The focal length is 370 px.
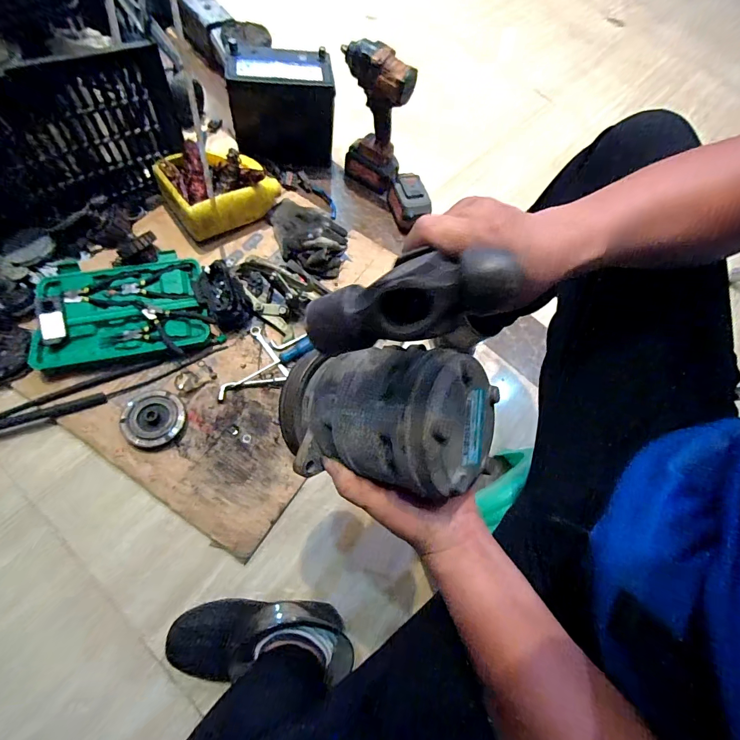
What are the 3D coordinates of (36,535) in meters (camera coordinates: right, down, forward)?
(-0.535, 0.266, 0.599)

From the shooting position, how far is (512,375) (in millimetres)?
817

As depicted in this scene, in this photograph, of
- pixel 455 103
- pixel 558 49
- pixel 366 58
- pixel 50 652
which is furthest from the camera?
pixel 558 49

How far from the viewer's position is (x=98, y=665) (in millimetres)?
556

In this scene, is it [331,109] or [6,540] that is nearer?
[6,540]

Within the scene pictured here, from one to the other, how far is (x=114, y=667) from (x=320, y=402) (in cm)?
59.5

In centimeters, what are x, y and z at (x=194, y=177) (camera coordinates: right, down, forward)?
(-36.8, -40.4, 78.4)

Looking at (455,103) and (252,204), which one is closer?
(252,204)

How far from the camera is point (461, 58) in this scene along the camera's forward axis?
4.197ft

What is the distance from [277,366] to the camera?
0.741 metres

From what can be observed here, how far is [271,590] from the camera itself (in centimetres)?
59.9

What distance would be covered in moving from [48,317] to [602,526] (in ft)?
2.963

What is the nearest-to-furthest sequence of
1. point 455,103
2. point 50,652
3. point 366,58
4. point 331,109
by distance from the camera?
point 50,652, point 366,58, point 331,109, point 455,103

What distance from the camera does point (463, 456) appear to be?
0.260m

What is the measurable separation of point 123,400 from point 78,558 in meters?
0.258

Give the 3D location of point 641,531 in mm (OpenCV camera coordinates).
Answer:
(198, 118, 273)

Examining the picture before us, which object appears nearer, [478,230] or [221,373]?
[478,230]

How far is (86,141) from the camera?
2.480 feet

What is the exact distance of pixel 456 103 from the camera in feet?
3.912

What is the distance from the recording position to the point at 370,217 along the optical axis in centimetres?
93.7

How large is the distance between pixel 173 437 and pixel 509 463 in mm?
627

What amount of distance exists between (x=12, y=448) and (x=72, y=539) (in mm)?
199

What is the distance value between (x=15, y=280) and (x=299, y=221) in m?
0.577
